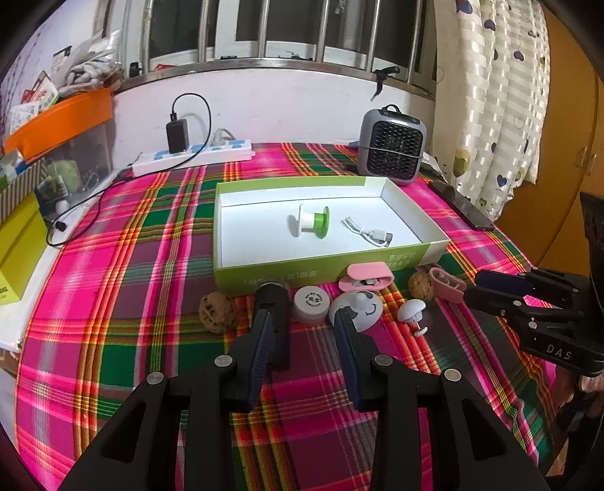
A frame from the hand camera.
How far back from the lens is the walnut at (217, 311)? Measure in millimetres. 149 mm.
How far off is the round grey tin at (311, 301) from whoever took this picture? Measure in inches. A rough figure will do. 7 in.
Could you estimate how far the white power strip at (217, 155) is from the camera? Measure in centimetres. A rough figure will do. Roughly 40 cm.
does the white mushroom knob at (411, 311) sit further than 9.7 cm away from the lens yes
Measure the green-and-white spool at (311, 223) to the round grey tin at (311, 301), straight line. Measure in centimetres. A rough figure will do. Estimated: 10 cm.
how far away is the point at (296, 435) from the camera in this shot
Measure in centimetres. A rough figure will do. Around 11 cm.
